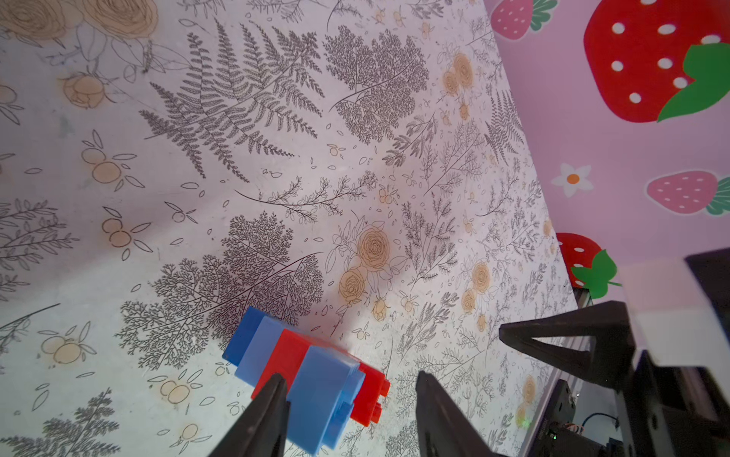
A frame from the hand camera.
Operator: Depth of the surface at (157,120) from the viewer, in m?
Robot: around 0.16 m
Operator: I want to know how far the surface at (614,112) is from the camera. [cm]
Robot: around 39 cm
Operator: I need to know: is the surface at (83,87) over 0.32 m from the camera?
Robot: no
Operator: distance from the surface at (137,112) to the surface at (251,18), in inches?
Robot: around 4 in
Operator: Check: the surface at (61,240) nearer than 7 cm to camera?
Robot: no
